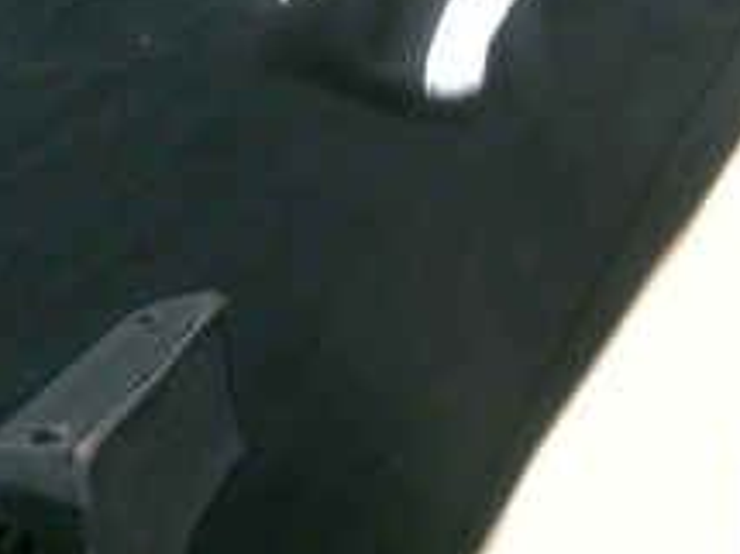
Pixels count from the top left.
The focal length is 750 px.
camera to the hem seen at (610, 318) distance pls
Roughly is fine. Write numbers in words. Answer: Twelve centimetres.
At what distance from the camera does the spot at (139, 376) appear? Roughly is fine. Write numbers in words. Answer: Eight centimetres.
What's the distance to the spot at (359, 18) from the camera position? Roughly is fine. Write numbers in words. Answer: Sixteen centimetres.
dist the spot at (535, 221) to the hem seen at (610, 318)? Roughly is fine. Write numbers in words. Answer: Two centimetres.
